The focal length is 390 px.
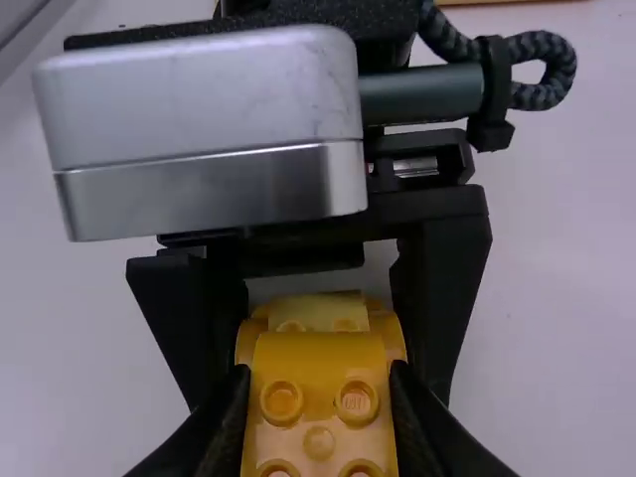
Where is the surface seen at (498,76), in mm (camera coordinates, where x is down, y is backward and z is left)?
(-37, -84, -39)

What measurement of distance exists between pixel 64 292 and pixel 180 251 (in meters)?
0.113

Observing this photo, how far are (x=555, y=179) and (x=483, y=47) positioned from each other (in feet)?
0.508

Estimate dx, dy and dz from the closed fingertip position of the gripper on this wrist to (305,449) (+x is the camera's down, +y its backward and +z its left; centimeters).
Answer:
(0.8, 1.4, 0.4)

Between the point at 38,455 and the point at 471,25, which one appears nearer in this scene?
the point at 38,455

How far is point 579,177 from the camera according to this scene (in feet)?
0.687

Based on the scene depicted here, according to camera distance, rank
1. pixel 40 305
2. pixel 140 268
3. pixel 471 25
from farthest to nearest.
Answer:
pixel 471 25
pixel 40 305
pixel 140 268

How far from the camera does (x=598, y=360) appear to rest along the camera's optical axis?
14.9cm

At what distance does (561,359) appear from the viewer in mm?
150

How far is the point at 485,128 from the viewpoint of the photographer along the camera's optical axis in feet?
0.296

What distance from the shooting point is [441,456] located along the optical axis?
0.189 feet

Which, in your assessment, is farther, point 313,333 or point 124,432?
point 124,432

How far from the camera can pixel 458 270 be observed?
0.341ft

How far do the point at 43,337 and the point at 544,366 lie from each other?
0.679 feet

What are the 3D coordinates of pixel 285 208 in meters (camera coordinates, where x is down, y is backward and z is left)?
(-0.006, -0.062, 0.005)

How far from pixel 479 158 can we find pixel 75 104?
21.1 cm

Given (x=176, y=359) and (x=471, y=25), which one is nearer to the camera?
(x=176, y=359)

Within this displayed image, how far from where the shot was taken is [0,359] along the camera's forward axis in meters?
0.162

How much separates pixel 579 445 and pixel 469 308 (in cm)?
7.4

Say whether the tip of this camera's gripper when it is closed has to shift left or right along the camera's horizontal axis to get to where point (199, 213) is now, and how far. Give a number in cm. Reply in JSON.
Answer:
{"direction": "left", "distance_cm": 2.0}

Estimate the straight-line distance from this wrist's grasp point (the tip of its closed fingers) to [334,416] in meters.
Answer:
0.011

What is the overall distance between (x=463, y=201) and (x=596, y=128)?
0.643 ft

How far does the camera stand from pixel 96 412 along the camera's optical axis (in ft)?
0.480

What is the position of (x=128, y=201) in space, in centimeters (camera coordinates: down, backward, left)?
(-0.7, -6.1, 3.0)

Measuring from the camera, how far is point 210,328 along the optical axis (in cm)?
10.9

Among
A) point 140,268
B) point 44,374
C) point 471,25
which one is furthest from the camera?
point 471,25

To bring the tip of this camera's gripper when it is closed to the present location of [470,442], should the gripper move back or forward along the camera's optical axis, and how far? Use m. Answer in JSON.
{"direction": "back", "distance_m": 0.037}
